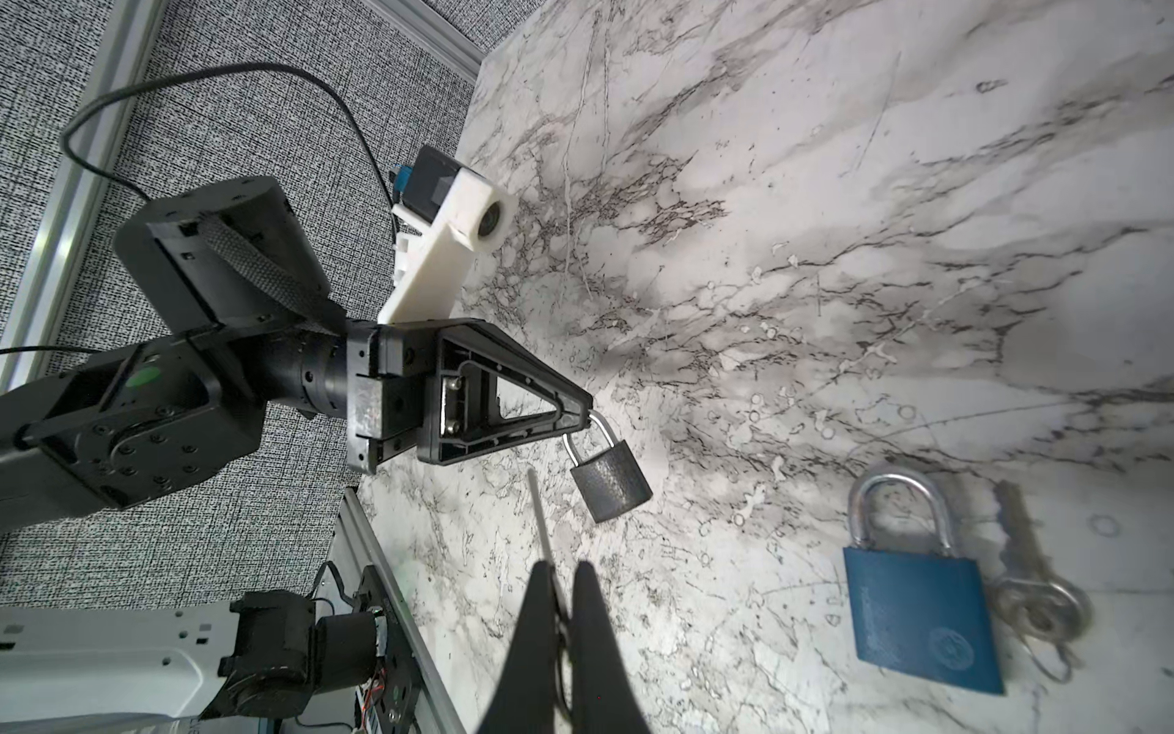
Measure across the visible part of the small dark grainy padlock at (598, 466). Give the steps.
Actual size ≈ 3.1 cm
Opposite edges: (574, 479), (631, 450)
Size in the image = √((631 − 574)² + (479 − 450)²) = 64 px
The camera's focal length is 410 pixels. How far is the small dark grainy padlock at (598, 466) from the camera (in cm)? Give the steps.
Distance = focal length × actual size / size in the image = 410 × 3.1 / 64 = 19.9 cm
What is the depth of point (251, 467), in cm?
63.0
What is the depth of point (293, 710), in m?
0.373
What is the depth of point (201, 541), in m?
0.605
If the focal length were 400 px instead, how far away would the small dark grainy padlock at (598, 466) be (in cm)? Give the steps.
Distance = focal length × actual size / size in the image = 400 × 3.1 / 64 = 19.4 cm
